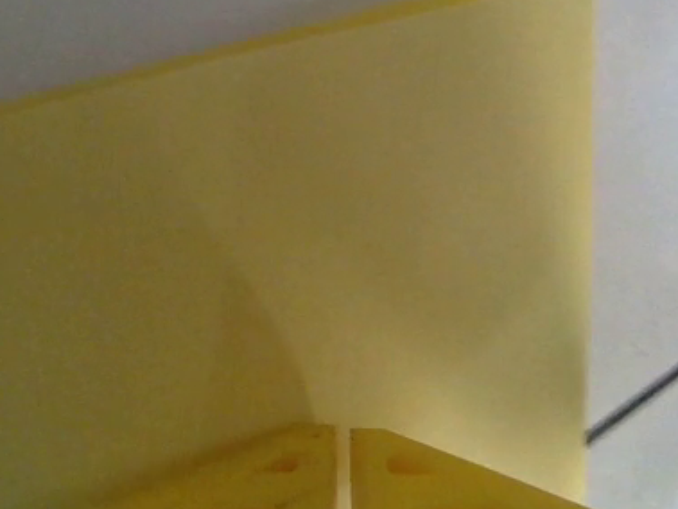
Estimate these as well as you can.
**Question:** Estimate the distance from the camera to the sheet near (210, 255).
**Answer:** 0.077 m

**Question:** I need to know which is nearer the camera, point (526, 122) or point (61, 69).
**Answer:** point (61, 69)

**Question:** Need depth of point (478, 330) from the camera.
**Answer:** 0.107 m

